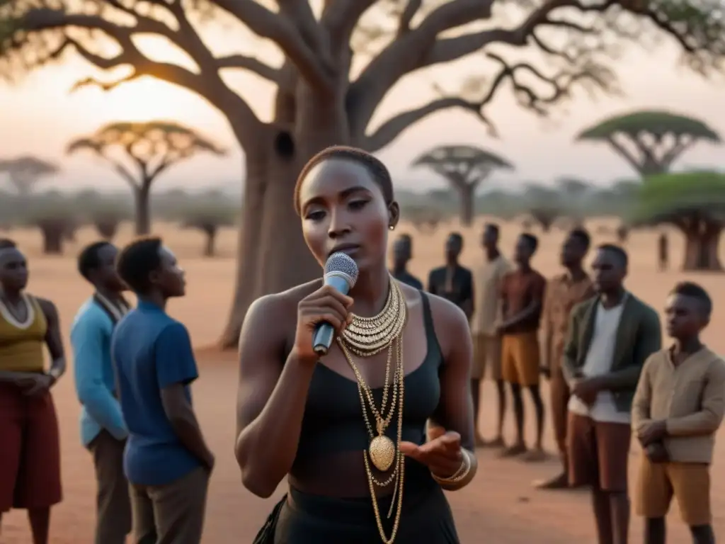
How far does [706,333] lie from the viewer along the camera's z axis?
16.3 meters

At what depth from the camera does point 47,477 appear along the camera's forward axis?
5.27 meters

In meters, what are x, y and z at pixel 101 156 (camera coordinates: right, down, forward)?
(-11.08, -4.92, 46.81)

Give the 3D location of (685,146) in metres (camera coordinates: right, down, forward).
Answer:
(14.36, -5.55, 48.97)

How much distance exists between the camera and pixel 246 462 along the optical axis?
89.2 inches

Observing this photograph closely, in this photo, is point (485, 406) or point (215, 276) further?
point (215, 276)

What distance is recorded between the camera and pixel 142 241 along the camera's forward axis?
14.6 ft

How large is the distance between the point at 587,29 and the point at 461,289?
9.41 metres

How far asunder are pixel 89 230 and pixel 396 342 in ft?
237

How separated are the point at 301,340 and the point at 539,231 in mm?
62289

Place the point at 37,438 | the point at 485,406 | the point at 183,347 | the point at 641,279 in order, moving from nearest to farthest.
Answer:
the point at 183,347
the point at 37,438
the point at 485,406
the point at 641,279

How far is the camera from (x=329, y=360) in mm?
2311

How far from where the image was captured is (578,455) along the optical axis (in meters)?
5.47

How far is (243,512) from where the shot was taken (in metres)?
6.44

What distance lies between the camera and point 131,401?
421cm

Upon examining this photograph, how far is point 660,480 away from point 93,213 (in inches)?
2317

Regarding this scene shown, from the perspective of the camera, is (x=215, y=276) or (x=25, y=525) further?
(x=215, y=276)

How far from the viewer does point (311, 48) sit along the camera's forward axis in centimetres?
1288

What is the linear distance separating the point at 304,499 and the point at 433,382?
373mm

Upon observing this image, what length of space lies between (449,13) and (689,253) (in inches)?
821

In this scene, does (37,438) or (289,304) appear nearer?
(289,304)

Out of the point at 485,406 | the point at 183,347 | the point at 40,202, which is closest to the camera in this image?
the point at 183,347

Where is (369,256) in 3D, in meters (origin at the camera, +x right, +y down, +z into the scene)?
(0.01, -0.03, 2.32)
